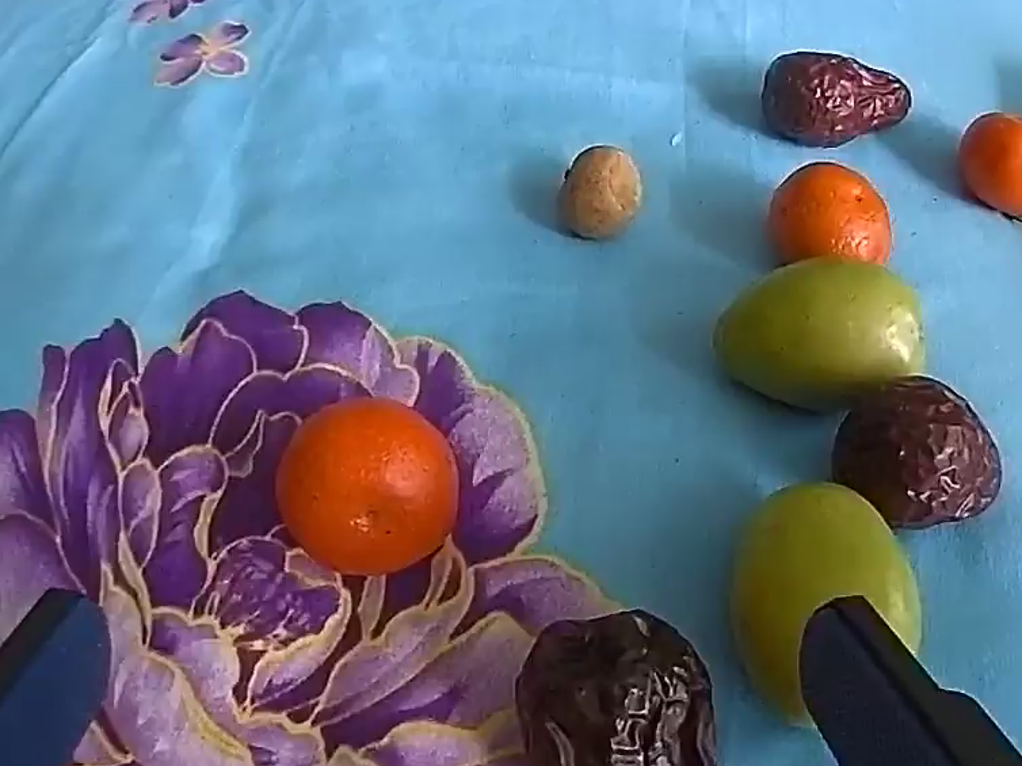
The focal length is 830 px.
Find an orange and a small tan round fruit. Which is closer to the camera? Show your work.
Orange: at (362, 476), depth ≈ 16.8 cm
Small tan round fruit: at (603, 189), depth ≈ 22.6 cm
Compare the depths: 16.8 < 22.6
Closer: orange
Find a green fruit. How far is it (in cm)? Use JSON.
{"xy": [813, 544], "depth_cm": 14.8}
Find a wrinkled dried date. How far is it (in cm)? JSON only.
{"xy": [610, 697], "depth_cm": 13.6}
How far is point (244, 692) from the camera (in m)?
0.170
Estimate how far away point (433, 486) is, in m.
0.172
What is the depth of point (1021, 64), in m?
0.271
